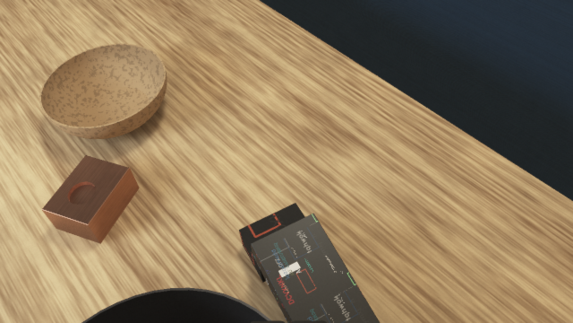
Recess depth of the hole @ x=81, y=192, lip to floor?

0.2 inches.

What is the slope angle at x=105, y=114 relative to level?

0°.

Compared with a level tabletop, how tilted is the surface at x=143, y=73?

47°.

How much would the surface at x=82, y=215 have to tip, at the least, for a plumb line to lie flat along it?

90°.

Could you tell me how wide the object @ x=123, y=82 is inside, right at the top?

5.5 inches.

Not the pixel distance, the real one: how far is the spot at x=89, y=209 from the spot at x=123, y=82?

8.6 inches.

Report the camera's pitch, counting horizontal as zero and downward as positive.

50°.

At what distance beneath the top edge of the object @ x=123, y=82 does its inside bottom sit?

1.7 inches.

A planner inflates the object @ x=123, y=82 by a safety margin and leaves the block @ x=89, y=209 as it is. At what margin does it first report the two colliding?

1.1 inches.

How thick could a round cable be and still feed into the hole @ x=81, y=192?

1.1 inches.

